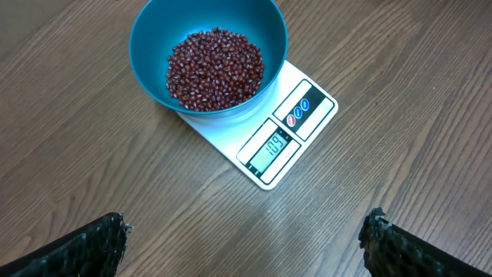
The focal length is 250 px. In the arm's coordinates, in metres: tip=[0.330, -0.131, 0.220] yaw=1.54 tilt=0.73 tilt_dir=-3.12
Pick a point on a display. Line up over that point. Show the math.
Display: pixel (275, 143)
Where the gripper would land: (253, 215)
Gap right in the picture: about 0.028 m
Gap up in the picture: about 0.087 m
Picture right, in the arm's axes = (cos(yaw), sin(yaw)) = (cos(1.54), sin(1.54)) = (0.031, 1.000)
Picture up, in the arm's axes = (-sin(yaw), cos(yaw)) = (-1.000, 0.031)
Move = gap right * picture right + gap up * picture up = 0.028 * (0.031, 1.000) + 0.087 * (-1.000, 0.031) = (-0.086, 0.031) m
Goal = tip + move = (0.330, -0.131) + (-0.086, 0.031) = (0.244, -0.100) m
Distance to move = sqrt((-0.086)^2 + 0.031^2) = 0.091 m
Already lined up (within 0.02 m)? 0.091 >= 0.02, so no
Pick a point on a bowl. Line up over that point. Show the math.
Bowl: pixel (170, 19)
Where the gripper would land: (253, 215)
Gap right in the picture: about -0.100 m
Gap up in the picture: about 0.228 m
Picture right, in the arm's axes = (cos(yaw), sin(yaw)) = (cos(1.54), sin(1.54)) = (0.031, 1.000)
Picture up, in the arm's axes = (-sin(yaw), cos(yaw)) = (-1.000, 0.031)
Move = gap right * picture right + gap up * picture up = -0.100 * (0.031, 1.000) + 0.228 * (-1.000, 0.031) = (-0.231, -0.093) m
Goal = tip + move = (0.330, -0.131) + (-0.231, -0.093) = (0.099, -0.224) m
Distance to move = sqrt((-0.231)^2 + (-0.093)^2) = 0.249 m
Already lined up (within 0.02 m)? 0.249 >= 0.02, so no
